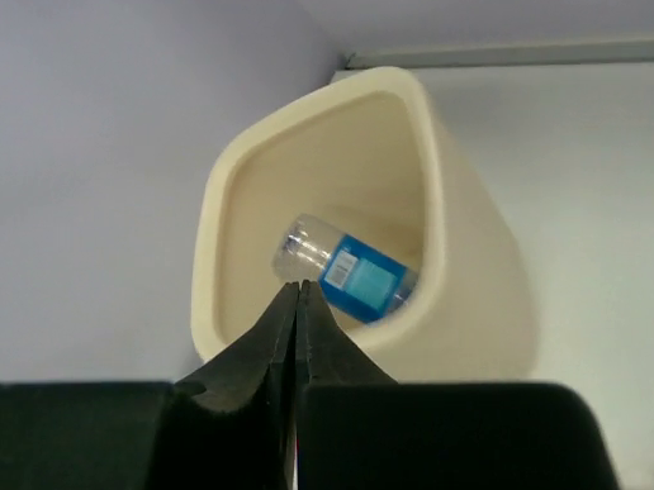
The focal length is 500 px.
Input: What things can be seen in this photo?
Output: A clear plastic bottle with a blue label lies in a cream container on a pale surface, with a dark gripper in front.
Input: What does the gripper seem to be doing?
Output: Reaching into a container
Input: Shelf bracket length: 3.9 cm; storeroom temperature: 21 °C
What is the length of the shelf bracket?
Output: 3.9 cm
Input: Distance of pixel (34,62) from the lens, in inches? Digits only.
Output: 19.8
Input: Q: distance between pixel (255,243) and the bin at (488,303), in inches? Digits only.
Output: 7.7
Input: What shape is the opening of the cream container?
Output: A rounded square
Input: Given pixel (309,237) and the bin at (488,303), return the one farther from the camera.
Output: pixel (309,237)
